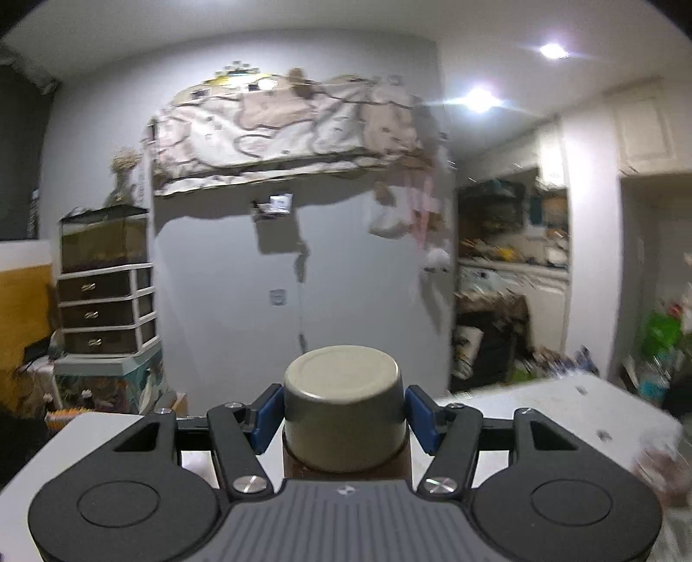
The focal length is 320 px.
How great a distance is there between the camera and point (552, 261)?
6.080 ft

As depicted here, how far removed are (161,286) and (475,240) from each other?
3085 mm

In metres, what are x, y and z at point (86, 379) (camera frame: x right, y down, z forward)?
(-0.805, 0.197, 0.752)

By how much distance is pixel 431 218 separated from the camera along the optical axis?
3.602 ft

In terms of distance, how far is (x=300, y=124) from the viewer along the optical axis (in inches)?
37.65

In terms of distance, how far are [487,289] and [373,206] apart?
75.21 inches

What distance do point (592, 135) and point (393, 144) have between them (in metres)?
1.321

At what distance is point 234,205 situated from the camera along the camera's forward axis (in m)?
1.011

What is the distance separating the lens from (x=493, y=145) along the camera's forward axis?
229.6cm

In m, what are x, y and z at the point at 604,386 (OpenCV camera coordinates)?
(0.595, 0.162, 0.551)

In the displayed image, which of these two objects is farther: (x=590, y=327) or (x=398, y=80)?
(x=590, y=327)

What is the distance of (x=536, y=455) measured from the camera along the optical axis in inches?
2.55

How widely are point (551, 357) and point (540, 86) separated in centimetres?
166.0

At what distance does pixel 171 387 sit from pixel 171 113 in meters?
1.038

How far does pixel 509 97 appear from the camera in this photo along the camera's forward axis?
1.401 m

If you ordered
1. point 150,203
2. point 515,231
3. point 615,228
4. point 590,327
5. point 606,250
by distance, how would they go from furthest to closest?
point 515,231 → point 590,327 → point 606,250 → point 615,228 → point 150,203

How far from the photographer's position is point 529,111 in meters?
1.510

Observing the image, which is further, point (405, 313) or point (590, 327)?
point (590, 327)

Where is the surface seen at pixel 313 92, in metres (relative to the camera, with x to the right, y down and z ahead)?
(-0.111, -0.794, 0.944)

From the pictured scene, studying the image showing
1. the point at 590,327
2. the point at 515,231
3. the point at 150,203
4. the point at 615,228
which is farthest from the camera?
the point at 515,231

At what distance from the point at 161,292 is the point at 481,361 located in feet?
4.221

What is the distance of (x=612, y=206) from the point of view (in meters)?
1.205

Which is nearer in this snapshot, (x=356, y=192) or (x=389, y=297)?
(x=356, y=192)
